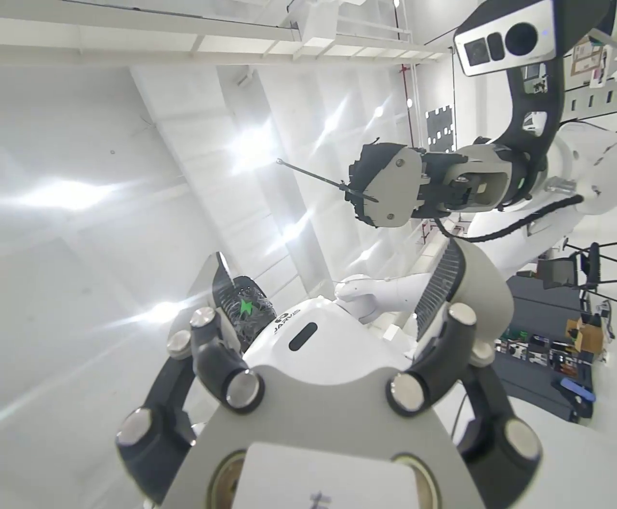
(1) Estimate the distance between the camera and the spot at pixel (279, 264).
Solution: 3.62 metres from the camera.
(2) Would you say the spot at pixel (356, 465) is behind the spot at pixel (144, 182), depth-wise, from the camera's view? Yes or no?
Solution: no
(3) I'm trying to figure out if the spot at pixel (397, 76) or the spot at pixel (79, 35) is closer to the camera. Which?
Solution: The spot at pixel (79, 35), it seems.
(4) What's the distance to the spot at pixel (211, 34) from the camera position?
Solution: I'd estimate 2.01 metres.
